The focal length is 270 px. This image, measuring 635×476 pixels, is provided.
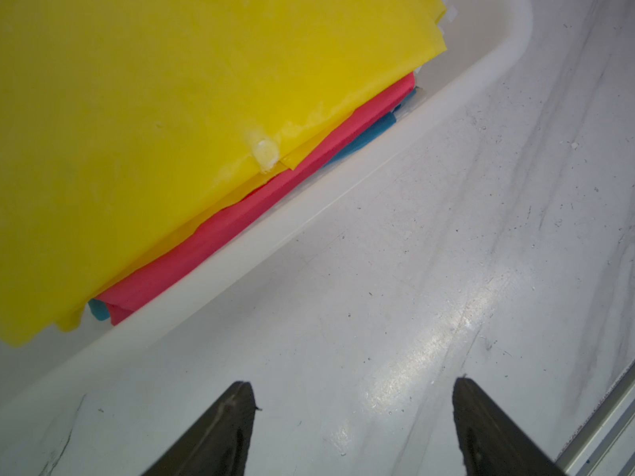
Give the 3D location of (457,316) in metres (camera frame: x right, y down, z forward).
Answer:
(0.122, 0.064, 0.222)

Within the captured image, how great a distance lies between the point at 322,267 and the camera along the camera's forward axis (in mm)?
218

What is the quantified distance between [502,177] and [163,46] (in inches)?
10.67

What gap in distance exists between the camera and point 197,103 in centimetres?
12.9

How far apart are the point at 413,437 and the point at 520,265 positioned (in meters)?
0.170

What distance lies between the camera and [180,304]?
0.113m

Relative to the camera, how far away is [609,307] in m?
0.234

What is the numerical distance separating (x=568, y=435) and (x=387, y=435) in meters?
0.170

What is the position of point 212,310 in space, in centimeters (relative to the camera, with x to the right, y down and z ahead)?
(-7.7, 5.2, 20.9)

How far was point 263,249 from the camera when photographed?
0.117 m

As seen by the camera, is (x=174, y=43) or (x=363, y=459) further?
(x=363, y=459)

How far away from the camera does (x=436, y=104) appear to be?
127 mm

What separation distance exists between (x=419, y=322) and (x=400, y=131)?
15.6 cm

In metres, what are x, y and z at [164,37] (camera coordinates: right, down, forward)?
(-0.070, -0.087, 0.130)

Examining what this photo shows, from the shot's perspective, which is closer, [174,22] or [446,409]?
[174,22]

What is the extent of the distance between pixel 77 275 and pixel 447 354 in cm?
24.5

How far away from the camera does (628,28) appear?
27.1 cm

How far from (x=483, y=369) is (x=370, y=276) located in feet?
0.411

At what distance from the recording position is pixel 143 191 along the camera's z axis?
0.124 metres

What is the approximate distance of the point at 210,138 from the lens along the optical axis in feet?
0.420

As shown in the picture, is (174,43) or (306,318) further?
(306,318)
